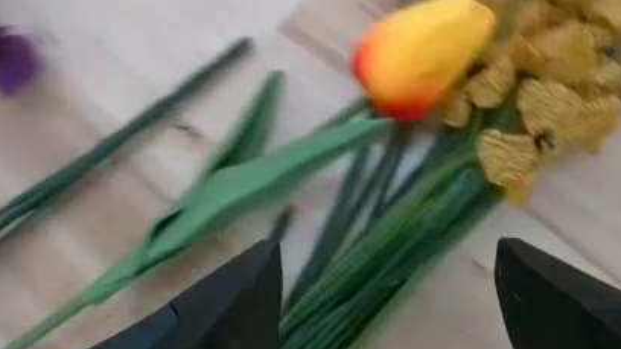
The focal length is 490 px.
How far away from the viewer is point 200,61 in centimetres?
19.8

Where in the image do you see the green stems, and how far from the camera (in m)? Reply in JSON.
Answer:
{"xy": [358, 249], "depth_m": 0.161}

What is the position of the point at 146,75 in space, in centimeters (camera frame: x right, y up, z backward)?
(-6.5, 3.9, -20.0)

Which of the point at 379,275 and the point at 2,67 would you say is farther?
the point at 2,67

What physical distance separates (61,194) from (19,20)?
80mm

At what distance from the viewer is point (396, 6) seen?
18.8 cm

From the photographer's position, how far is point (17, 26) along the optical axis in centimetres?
21.5

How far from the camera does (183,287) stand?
7.11 inches

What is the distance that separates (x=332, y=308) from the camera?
0.161 m

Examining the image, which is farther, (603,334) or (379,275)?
(379,275)

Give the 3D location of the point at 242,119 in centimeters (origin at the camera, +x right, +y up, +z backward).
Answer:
(-2.5, 2.1, -18.8)

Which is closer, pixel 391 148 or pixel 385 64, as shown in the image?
pixel 385 64

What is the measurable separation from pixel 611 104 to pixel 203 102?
0.142m

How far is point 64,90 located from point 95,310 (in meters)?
0.088

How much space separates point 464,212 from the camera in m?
0.160

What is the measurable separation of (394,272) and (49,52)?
16.6 cm

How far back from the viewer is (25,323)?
189 mm

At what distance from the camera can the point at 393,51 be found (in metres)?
0.149
